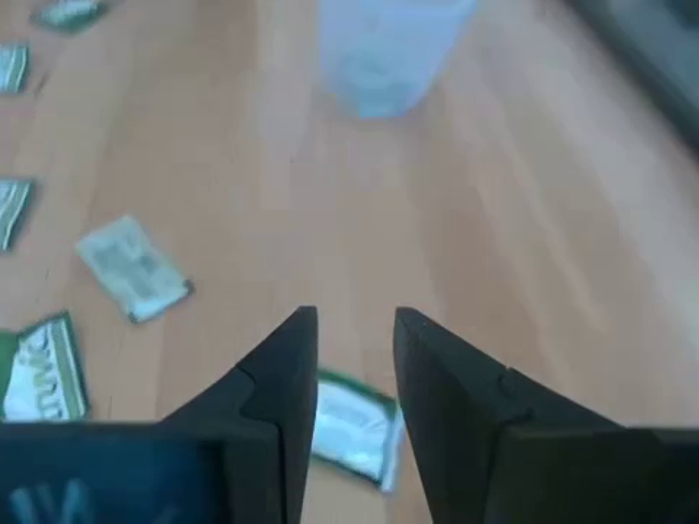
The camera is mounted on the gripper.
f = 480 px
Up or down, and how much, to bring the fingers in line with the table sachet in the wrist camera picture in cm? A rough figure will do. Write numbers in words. eight centimetres down
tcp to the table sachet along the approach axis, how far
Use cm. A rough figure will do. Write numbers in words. seven centimetres
